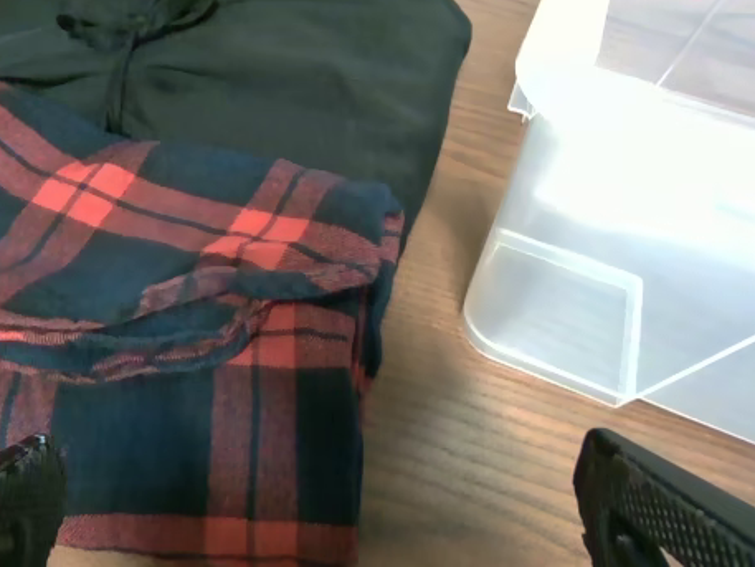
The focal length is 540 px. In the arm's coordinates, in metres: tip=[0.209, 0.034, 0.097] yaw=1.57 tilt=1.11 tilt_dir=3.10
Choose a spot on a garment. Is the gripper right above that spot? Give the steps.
Garment: at (293, 65)
Spot straight below the gripper: (285, 550)
Offset right in the image ≈ -0.003 m
Offset up in the image ≈ 0.215 m
Image right, in the arm's axes = (cos(yaw), sin(yaw)) = (cos(1.57), sin(1.57)) = (0.001, 1.000)
Image up, in the arm's axes = (-sin(yaw), cos(yaw)) = (-1.000, 0.001)
Move = offset right × image right + offset up × image up = -0.003 × (0.001, 1.000) + 0.215 × (-1.000, 0.001) = (-0.215, -0.003) m
Target = tip + move = (0.209, 0.034) + (-0.215, -0.003) = (-0.006, 0.031) m
Length of the move = √((-0.215)² + (-0.003)²) = 0.215 m
Lined up (within 0.02 m)? 0.215 ≥ 0.02, so no
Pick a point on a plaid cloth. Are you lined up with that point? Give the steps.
Plaid cloth: at (137, 313)
Spot straight below the gripper: (285, 550)
Offset right in the image ≈ -0.054 m
Offset up in the image ≈ 0.072 m
Image right, in the arm's axes = (cos(yaw), sin(yaw)) = (cos(1.57), sin(1.57)) = (0.001, 1.000)
Image up, in the arm's axes = (-sin(yaw), cos(yaw)) = (-1.000, 0.001)
Move = offset right × image right + offset up × image up = -0.054 × (0.001, 1.000) + 0.072 × (-1.000, 0.001) = (-0.072, -0.054) m
Target = tip + move = (0.209, 0.034) + (-0.072, -0.054) = (0.137, -0.020) m
Length of the move = √((-0.072)² + (-0.054)²) = 0.090 m
Lined up (within 0.02 m)? 0.090 ≥ 0.02, so no
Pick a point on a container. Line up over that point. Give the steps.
Container: at (653, 288)
Spot straight below the gripper: (285, 550)
Offset right in the image ≈ 0.107 m
Offset up in the image ≈ 0.062 m
Image right, in the arm's axes = (cos(yaw), sin(yaw)) = (cos(1.57), sin(1.57)) = (0.001, 1.000)
Image up, in the arm's axes = (-sin(yaw), cos(yaw)) = (-1.000, 0.001)
Move = offset right × image right + offset up × image up = 0.107 × (0.001, 1.000) + 0.062 × (-1.000, 0.001) = (-0.062, 0.107) m
Target = tip + move = (0.209, 0.034) + (-0.062, 0.107) = (0.147, 0.141) m
Length of the move = √((-0.062)² + 0.107²) = 0.124 m
Lined up already (within 0.02 m)? 0.124 ≥ 0.02, so no
